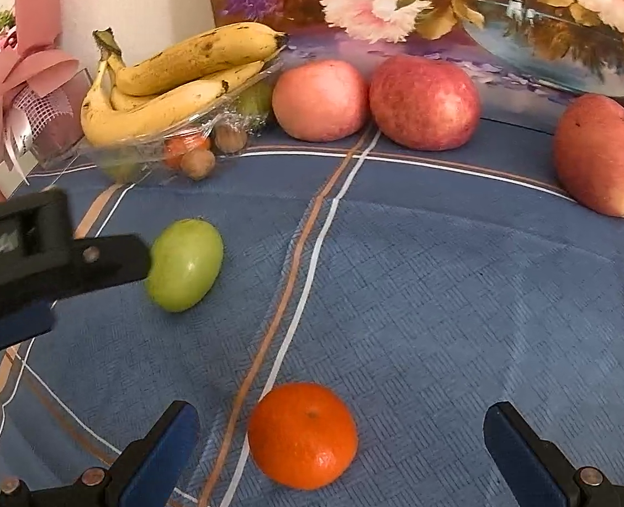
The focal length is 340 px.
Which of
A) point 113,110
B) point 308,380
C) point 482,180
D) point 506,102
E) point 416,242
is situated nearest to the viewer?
point 308,380

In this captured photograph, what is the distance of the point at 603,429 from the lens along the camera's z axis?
0.087m

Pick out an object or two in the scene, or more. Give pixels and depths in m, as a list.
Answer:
- tangerine (303, 434): 0.095 m

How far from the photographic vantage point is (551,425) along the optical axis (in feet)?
0.316

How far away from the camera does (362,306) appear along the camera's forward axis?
15.1 cm

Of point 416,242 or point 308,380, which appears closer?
point 308,380

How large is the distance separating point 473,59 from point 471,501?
0.285 meters

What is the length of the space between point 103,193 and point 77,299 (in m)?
0.128

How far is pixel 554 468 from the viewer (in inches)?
2.07

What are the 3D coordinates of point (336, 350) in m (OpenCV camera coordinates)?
(0.010, 0.042, 0.140)

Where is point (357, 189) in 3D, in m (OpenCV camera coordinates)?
(0.026, -0.039, 0.199)

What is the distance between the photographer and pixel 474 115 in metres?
0.192

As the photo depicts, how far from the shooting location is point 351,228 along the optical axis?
180 mm

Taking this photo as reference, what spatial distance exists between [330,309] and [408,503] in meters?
0.091

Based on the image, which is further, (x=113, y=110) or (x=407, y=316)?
(x=113, y=110)

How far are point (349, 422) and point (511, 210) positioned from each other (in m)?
0.147

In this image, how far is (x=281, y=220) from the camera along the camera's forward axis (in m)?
0.197

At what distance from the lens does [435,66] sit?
0.618ft
